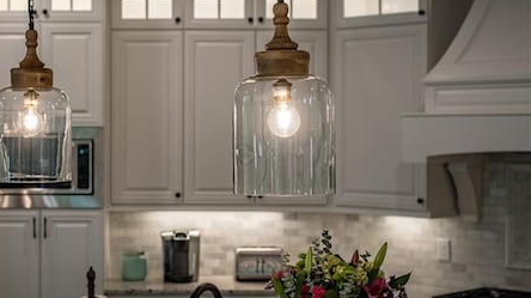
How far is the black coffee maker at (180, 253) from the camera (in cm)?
580.5
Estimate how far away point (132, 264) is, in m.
5.88
